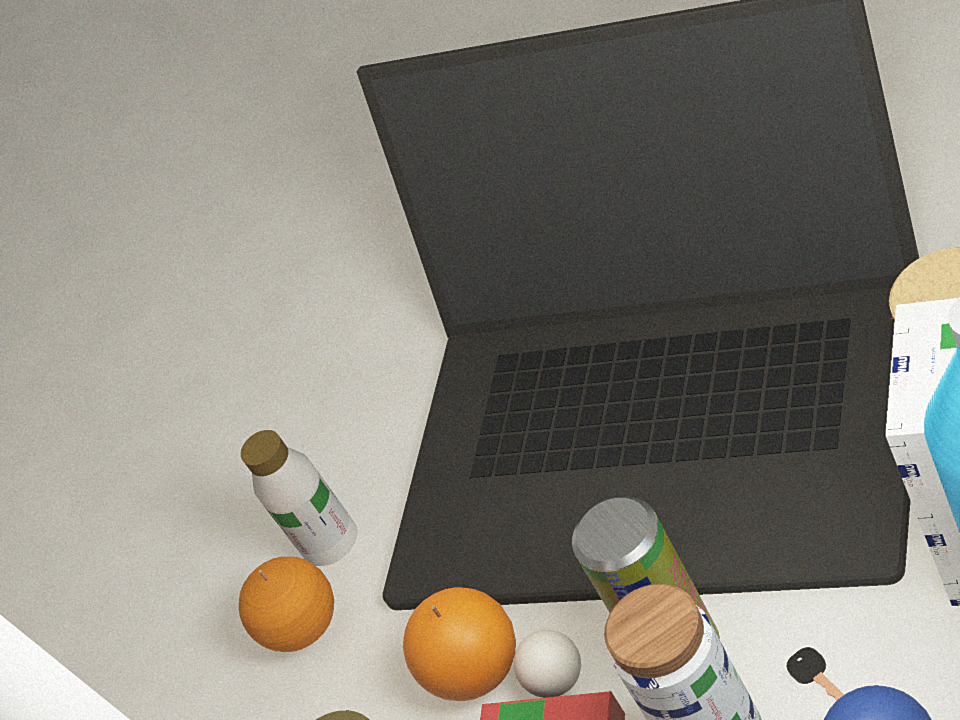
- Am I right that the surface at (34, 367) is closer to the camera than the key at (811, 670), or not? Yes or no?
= no
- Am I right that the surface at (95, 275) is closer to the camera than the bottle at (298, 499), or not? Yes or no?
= no
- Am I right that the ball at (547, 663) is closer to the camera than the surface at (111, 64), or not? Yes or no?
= yes
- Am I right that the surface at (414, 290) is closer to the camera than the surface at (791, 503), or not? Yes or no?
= no
